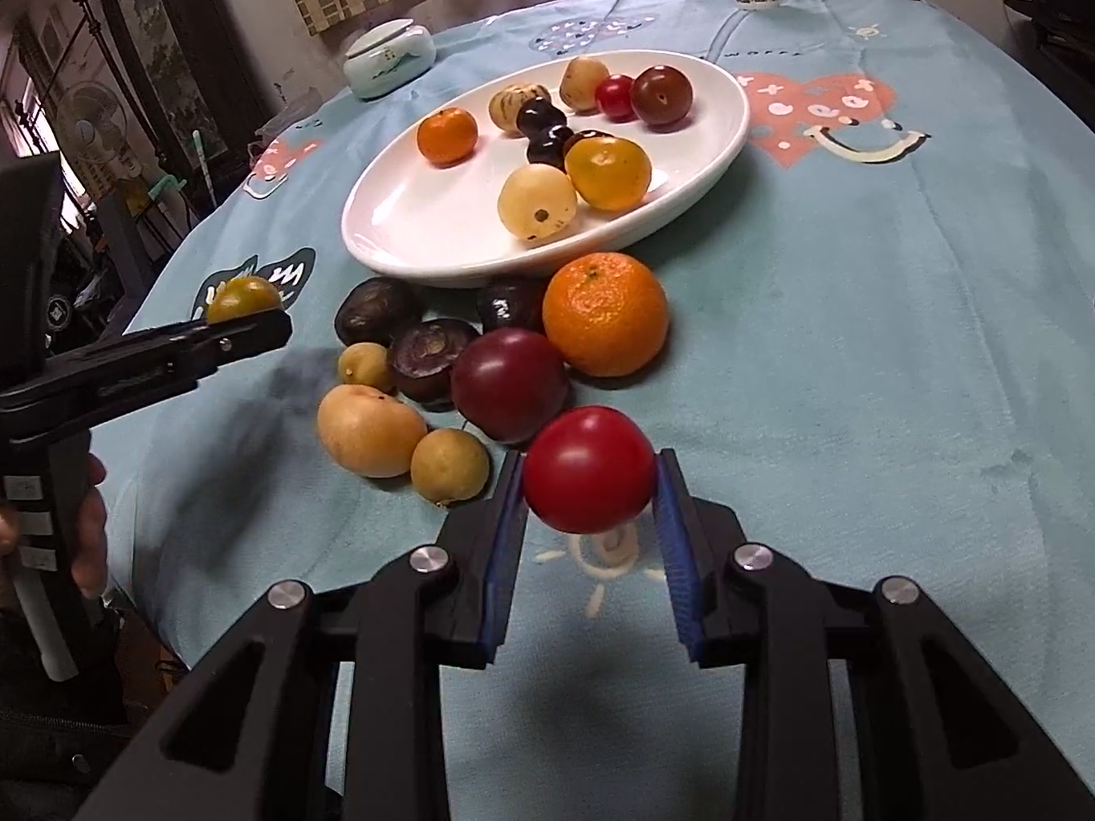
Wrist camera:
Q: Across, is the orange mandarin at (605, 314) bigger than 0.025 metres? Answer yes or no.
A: Yes.
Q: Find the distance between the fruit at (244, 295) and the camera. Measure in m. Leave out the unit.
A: 0.19
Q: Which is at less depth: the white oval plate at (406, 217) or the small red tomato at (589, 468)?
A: small red tomato
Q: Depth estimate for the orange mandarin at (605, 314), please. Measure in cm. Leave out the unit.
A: 17
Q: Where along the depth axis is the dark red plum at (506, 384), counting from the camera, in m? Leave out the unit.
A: 0.16
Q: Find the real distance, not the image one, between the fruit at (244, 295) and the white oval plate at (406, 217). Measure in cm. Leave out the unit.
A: 13
